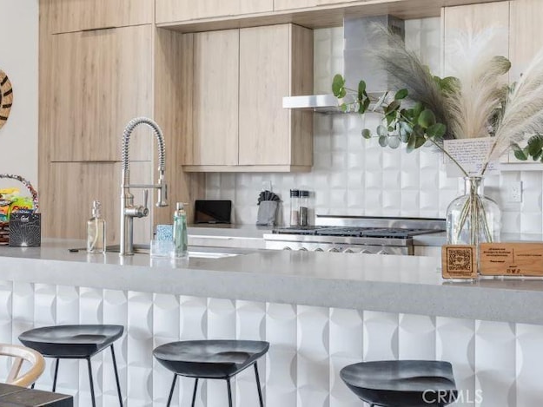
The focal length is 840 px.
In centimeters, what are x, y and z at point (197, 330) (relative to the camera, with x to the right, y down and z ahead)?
(-25, 43, 286)

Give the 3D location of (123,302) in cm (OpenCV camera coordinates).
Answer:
(-53, 36, 303)

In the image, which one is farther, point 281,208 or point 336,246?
point 281,208

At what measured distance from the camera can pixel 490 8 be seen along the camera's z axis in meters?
4.69

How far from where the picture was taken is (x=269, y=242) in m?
5.08

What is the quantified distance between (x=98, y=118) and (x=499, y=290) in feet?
13.5

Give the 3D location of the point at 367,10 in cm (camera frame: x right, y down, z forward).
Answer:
(57, -115, 506)

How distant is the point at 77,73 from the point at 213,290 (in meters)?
3.70

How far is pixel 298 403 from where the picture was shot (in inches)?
106

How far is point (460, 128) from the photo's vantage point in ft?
8.01

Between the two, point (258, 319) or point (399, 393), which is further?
point (258, 319)

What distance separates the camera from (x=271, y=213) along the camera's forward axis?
5664mm

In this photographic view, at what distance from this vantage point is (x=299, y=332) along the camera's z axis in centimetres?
267

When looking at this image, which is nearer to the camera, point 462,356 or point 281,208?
point 462,356

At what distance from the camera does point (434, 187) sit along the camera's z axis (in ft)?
17.1

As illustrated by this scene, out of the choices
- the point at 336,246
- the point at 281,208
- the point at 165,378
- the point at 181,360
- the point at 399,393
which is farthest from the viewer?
the point at 281,208

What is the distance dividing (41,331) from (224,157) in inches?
111

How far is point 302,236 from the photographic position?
497cm

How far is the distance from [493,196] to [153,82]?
230 centimetres

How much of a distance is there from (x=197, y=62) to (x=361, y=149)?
1273 millimetres

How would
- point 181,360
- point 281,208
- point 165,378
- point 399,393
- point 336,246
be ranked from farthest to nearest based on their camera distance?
point 281,208
point 336,246
point 165,378
point 181,360
point 399,393

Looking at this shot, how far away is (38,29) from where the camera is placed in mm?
6078

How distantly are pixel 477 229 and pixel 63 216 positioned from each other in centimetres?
408
